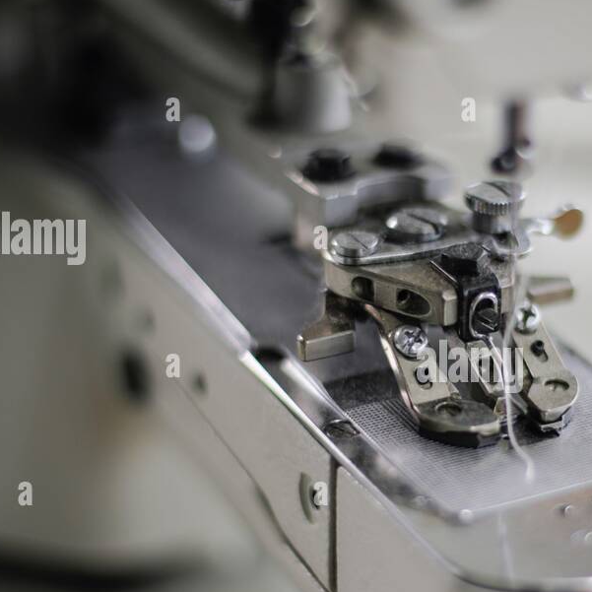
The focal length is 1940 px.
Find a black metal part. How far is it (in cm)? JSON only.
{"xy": [473, 290], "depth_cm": 31.3}
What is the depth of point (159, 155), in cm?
41.4
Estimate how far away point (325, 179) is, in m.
0.353
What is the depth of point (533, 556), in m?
0.288
